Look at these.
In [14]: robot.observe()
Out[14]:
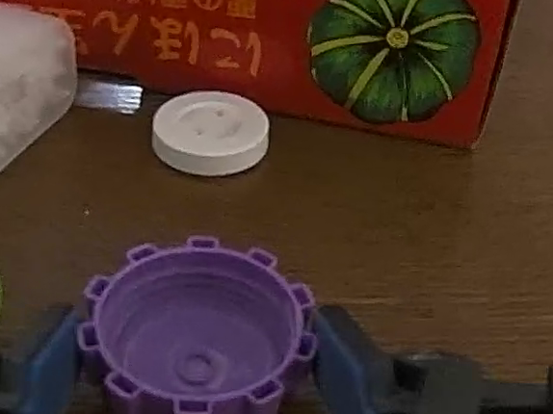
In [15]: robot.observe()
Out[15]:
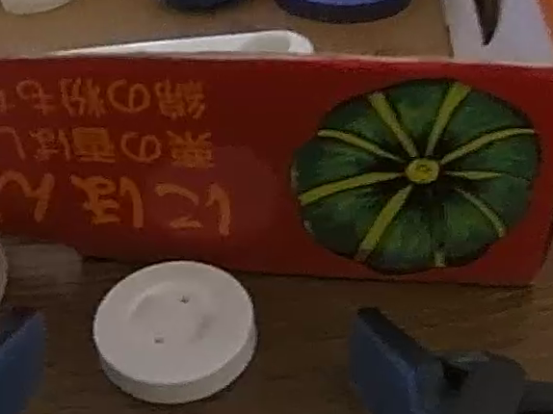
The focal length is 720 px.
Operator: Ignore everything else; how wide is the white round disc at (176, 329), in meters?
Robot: 0.041m
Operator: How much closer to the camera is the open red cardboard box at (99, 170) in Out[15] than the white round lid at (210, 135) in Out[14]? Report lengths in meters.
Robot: 0.063m
